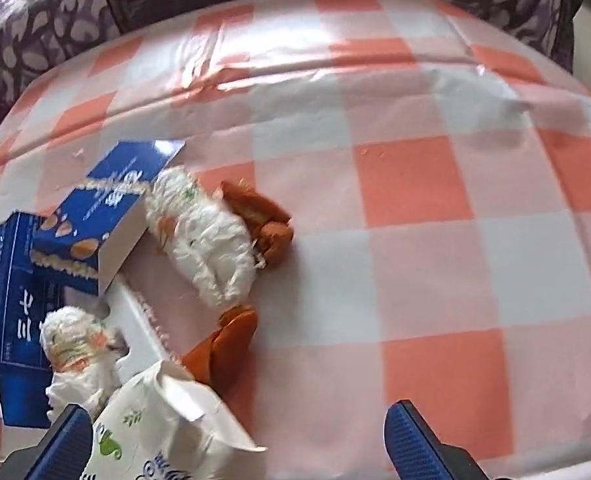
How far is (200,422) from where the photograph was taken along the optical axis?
0.360 ft

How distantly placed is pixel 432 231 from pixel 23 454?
0.186 metres

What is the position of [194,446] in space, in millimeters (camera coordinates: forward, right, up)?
(105, -29, -60)

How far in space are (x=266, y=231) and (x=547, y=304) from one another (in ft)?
0.450

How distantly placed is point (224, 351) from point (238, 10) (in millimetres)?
330

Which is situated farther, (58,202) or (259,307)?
(58,202)

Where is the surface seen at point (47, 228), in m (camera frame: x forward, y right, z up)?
(0.194, -0.136, 0.010)

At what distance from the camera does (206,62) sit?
28.6cm

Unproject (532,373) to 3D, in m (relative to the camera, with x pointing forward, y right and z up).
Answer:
(0.147, 0.106, -0.053)

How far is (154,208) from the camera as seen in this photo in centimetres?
19.5

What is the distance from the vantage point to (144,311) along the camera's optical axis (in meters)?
0.178

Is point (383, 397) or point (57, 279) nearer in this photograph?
point (383, 397)

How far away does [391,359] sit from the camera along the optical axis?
6.41 inches

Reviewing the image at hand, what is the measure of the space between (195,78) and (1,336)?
0.216 metres

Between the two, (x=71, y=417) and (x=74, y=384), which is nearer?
(x=71, y=417)

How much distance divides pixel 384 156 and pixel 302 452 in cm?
15.6

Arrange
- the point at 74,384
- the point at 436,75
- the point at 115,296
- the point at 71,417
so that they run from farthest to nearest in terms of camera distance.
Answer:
the point at 436,75, the point at 115,296, the point at 74,384, the point at 71,417

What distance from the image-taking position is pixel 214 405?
0.127 m

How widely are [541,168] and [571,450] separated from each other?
0.475ft

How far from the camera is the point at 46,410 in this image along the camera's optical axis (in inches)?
6.43

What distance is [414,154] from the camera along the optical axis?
214 millimetres

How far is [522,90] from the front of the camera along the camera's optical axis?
0.226m

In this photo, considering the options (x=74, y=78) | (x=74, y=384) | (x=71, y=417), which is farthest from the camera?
(x=74, y=78)
